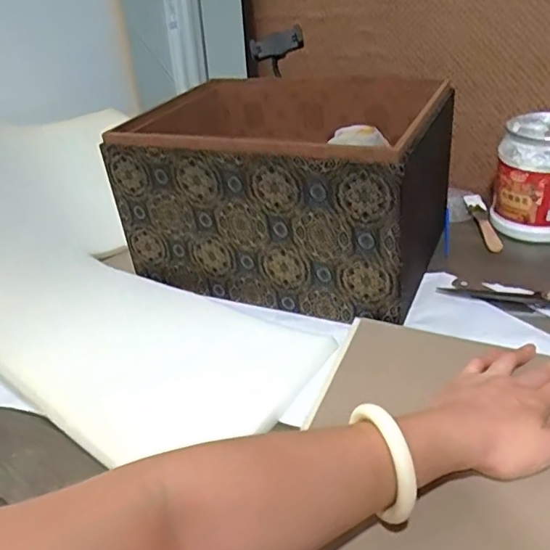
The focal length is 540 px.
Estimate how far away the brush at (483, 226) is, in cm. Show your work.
Edge pixels: (470, 194), (499, 252)
Real size across the line of sight ≈ 9.5 cm
Apparent size = √((499 − 470)² + (252 − 194)²) = 65 px
Distance = focal length × real size ÷ apparent size = 540 × 9.5 ÷ 65 = 78.9 cm
